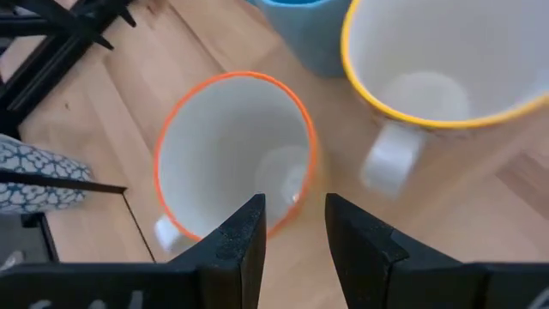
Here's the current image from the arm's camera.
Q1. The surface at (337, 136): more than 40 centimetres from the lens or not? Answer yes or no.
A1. no

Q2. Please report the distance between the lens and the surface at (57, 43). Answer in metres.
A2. I'd say 0.460 metres.

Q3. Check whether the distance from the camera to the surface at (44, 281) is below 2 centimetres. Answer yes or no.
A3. no

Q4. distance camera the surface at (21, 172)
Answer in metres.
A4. Its depth is about 0.301 metres.

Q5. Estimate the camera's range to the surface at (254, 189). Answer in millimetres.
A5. Depth: 239 millimetres.

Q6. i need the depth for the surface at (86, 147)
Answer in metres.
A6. 0.400 metres or so.

